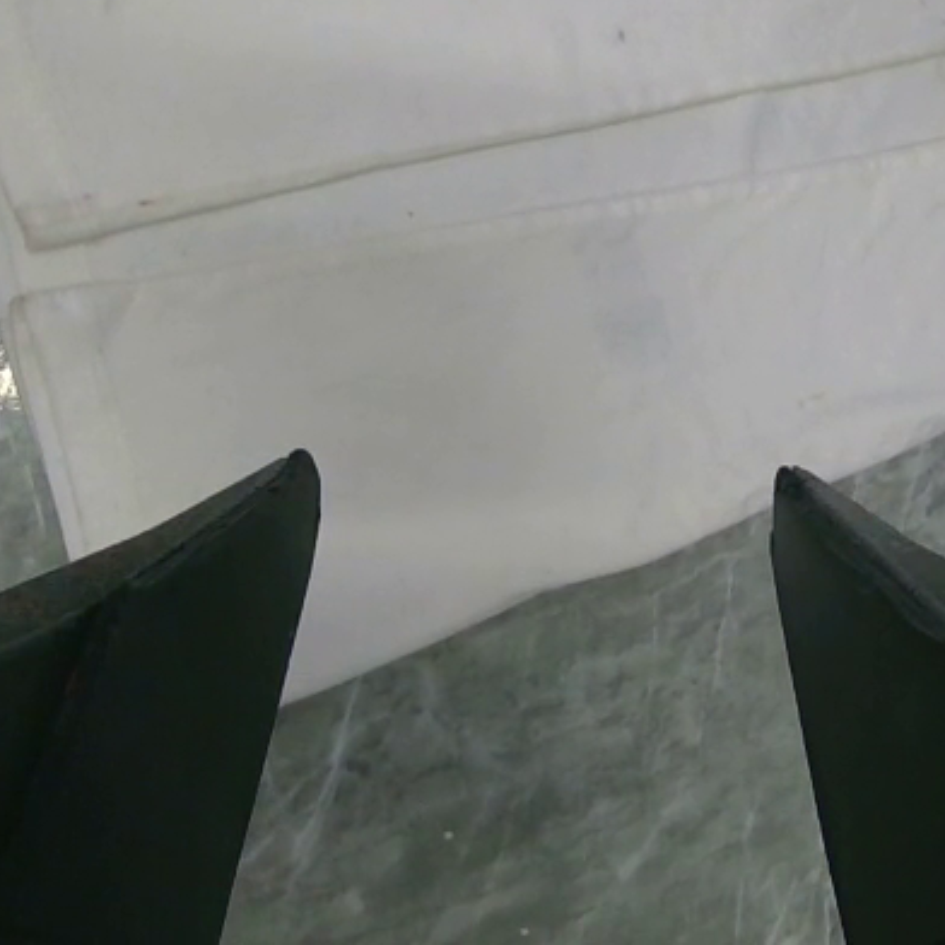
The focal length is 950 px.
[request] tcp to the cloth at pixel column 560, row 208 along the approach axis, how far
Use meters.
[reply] Counting only the direction the gripper points, the cloth at pixel column 560, row 208 is ahead of the jaw tips by 0.190 meters.
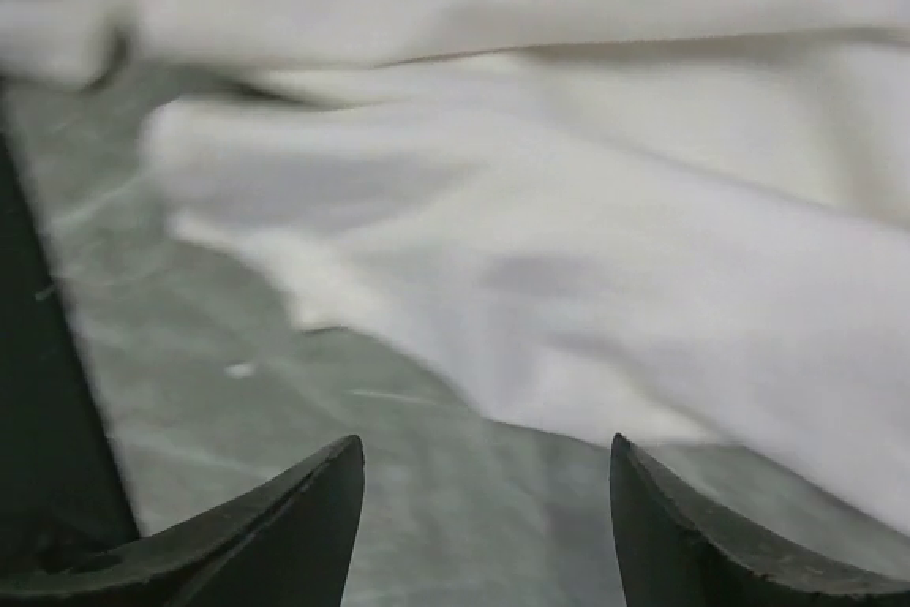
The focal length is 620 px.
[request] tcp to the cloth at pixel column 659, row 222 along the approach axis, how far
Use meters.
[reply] Counting only the direction the gripper points, the cloth at pixel column 659, row 222 is ahead of the jaw tips by 0.118 meters.
